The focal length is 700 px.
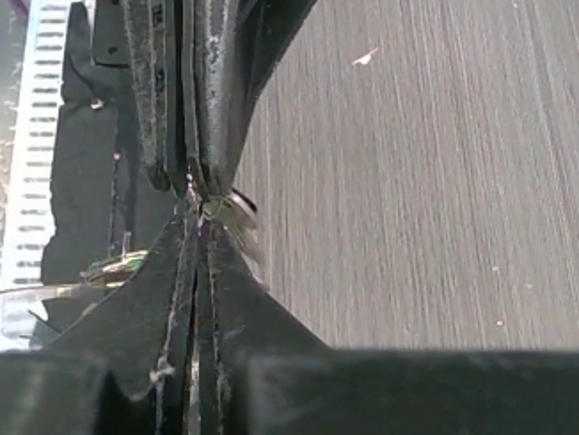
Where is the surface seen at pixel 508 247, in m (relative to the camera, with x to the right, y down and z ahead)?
(0.140, 0.018, 0.471)

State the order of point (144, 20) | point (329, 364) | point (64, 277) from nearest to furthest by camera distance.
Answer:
point (329, 364)
point (144, 20)
point (64, 277)

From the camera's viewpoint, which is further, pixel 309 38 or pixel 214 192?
pixel 309 38

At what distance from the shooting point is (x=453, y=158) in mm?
484

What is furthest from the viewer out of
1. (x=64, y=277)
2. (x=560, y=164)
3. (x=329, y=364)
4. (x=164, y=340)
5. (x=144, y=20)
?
(x=560, y=164)

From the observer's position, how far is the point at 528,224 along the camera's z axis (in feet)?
1.567

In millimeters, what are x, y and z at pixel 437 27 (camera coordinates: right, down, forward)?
(108, -139, 513)

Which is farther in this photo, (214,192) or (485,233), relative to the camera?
(485,233)

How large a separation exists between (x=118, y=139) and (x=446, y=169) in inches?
8.71

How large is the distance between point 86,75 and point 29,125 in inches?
2.05

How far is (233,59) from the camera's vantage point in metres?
0.145

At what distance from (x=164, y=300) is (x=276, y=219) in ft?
1.171

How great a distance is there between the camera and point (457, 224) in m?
0.471

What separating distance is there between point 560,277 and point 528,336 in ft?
0.148

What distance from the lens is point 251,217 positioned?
0.449 meters

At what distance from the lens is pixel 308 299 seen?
444 mm

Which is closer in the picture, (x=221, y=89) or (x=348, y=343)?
(x=221, y=89)

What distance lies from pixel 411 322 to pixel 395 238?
53 mm

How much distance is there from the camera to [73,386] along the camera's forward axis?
0.038 m

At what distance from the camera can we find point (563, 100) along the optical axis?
50.8 cm

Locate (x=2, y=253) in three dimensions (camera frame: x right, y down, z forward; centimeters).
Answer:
(-18.0, 2.3, 42.3)

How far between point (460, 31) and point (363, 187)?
146mm

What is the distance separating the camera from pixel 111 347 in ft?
0.268
